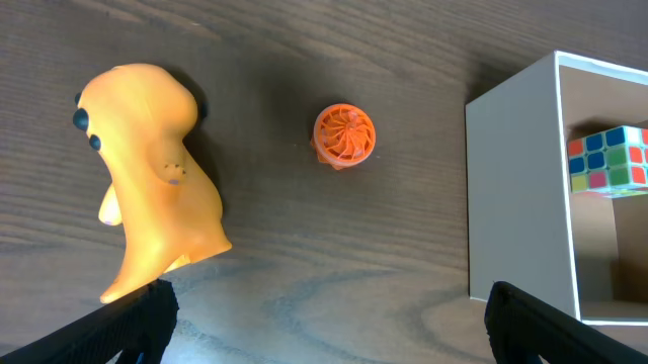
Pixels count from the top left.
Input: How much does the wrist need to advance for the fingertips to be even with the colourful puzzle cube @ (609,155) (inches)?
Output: Approximately 8.6 inches
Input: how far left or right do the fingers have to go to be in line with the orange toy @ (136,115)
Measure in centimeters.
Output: Left by 11.4 centimeters
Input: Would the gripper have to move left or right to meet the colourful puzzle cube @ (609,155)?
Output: Right
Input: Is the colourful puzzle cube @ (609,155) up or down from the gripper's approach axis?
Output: Down
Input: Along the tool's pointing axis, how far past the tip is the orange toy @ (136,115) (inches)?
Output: Approximately 4.8 inches
